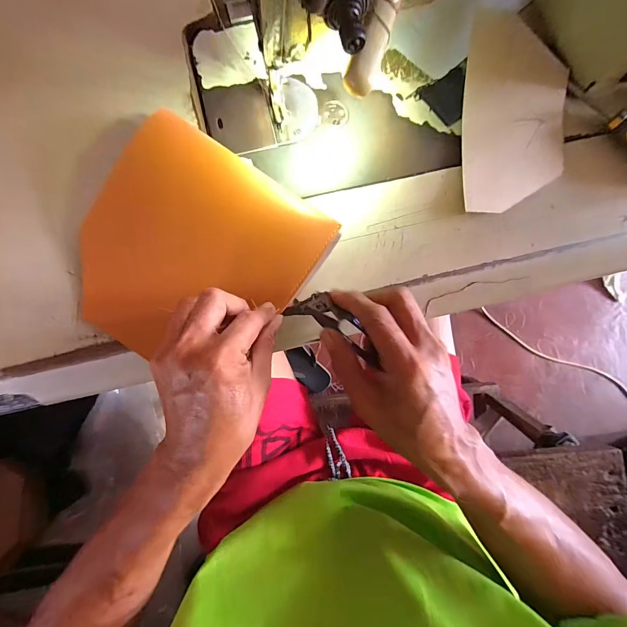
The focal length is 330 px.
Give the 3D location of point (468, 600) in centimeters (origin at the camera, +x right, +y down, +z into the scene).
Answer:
(11.1, 20.6, 24.1)

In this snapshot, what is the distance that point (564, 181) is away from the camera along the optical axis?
11.90 inches

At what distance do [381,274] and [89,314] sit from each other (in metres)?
0.248

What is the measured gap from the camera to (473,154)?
298 millimetres

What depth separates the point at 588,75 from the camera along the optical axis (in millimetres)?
294

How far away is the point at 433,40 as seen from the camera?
30.3 cm

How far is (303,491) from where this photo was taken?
32.7 cm

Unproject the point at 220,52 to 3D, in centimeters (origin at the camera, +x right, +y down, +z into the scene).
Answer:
(-8.5, -23.8, 29.7)

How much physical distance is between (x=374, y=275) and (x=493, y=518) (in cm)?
20.4

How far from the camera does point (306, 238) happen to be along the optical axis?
0.913 feet

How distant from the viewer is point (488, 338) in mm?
1052

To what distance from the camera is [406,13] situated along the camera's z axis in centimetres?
30.3

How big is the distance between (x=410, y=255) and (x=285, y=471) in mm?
283

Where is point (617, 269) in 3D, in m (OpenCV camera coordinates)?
(0.294, -0.043, 0.321)

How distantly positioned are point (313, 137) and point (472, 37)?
0.170 meters

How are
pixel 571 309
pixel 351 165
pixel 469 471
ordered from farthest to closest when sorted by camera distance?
pixel 571 309
pixel 351 165
pixel 469 471

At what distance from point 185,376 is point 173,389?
0.044 ft

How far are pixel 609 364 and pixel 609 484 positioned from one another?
0.679 metres

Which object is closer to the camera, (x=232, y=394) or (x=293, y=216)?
(x=232, y=394)

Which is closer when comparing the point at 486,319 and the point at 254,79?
the point at 254,79

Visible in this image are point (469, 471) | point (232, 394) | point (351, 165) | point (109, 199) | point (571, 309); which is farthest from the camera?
point (571, 309)

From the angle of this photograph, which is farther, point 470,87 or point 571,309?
point 571,309

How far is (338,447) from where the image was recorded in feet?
1.308
